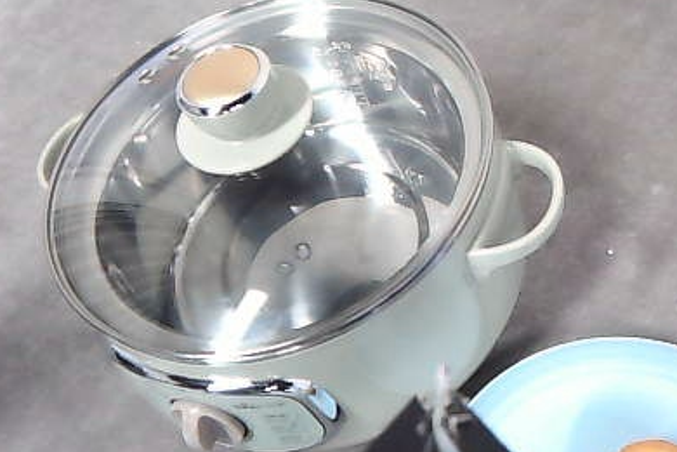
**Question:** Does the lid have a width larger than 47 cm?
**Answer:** No.

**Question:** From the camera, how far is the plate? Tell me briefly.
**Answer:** About 43.5 cm.

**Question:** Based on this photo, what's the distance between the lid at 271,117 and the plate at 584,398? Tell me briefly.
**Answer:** Roughly 22.5 cm.

